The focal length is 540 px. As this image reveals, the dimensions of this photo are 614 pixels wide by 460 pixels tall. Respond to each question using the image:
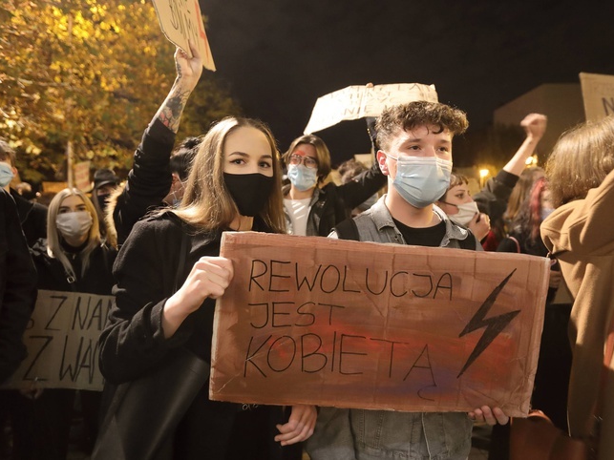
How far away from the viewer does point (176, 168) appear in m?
3.41

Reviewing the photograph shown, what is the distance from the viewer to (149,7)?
12.4 metres

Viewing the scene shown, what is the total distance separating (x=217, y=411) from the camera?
6.44ft

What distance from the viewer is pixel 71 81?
858 cm

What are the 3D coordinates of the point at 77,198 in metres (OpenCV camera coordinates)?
(-1.73, -0.24, 4.03)

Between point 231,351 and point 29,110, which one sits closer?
point 231,351

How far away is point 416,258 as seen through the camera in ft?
5.95

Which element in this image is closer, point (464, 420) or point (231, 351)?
point (231, 351)

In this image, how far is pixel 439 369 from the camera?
1860 mm

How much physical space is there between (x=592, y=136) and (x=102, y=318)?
9.69ft

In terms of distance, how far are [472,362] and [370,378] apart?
36 cm

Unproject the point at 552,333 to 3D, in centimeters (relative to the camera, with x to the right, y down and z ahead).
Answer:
(152, 64, 332)

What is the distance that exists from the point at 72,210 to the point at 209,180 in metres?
2.24

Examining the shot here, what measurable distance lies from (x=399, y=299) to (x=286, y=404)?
525 millimetres

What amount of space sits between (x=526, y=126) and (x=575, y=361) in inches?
65.4

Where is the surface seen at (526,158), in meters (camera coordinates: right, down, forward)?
(1.36, -0.44, 3.33)

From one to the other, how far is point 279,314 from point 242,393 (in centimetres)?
29

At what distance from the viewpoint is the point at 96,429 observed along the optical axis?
12.0 feet

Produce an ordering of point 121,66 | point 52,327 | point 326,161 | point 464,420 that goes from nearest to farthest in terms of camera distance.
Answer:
point 464,420, point 52,327, point 326,161, point 121,66

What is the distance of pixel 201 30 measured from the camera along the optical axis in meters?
2.83

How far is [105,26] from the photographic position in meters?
9.91

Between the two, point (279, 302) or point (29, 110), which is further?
point (29, 110)

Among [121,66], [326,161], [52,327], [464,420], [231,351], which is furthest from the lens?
[121,66]
